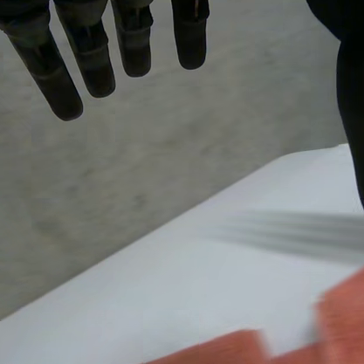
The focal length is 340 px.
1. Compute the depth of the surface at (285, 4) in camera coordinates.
95.7 cm.
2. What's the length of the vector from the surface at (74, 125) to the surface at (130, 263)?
28.0 cm.
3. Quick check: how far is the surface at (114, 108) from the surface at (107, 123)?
3.5 cm.
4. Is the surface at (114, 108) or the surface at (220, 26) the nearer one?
The surface at (114, 108).
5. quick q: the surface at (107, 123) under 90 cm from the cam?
Yes.
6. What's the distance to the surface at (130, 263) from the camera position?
59.3 cm.
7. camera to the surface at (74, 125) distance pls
65.9 cm.
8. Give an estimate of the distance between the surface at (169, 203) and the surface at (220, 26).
45.2 cm.
